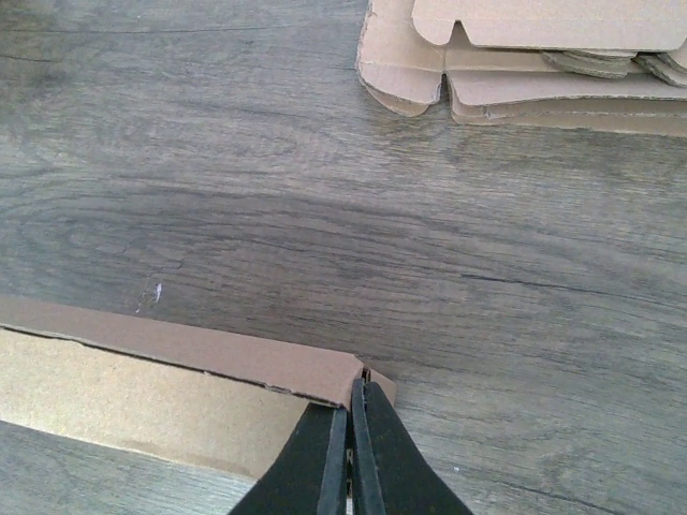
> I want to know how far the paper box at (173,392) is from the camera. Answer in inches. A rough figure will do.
4
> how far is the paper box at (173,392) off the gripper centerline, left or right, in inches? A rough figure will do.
2 left
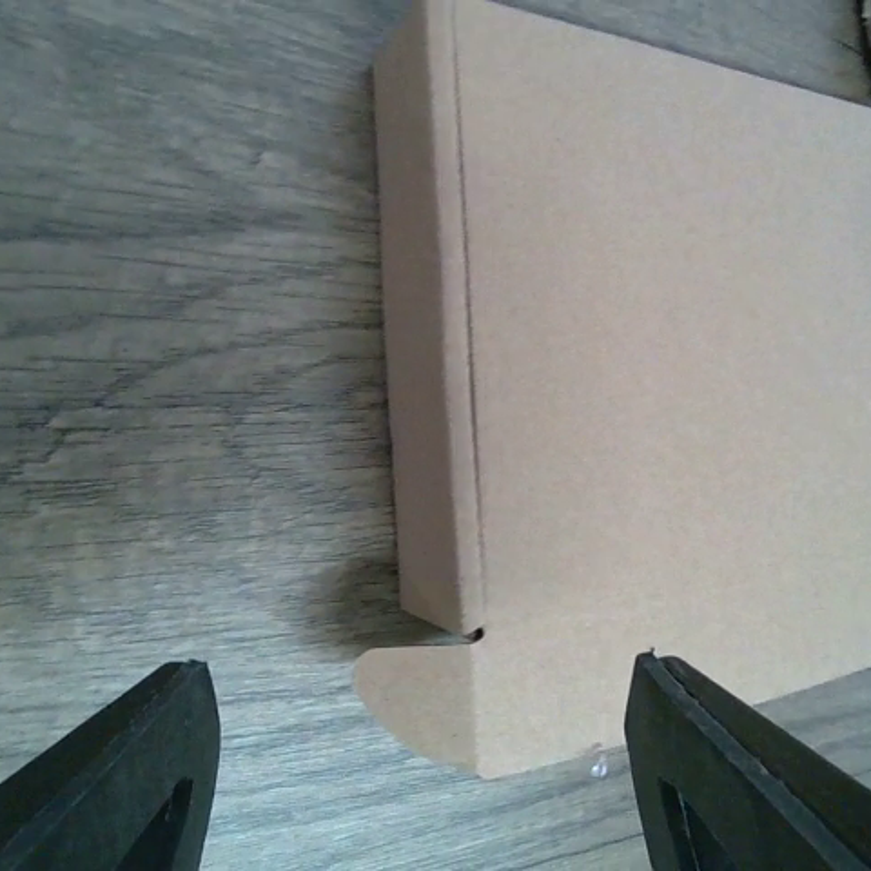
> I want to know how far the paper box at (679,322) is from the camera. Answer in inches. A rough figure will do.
7
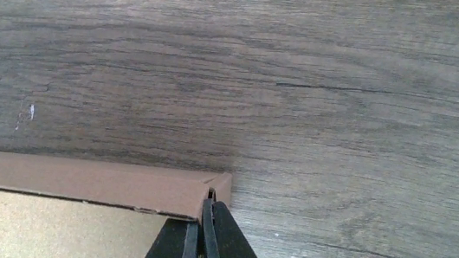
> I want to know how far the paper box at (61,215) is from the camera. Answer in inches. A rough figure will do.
4
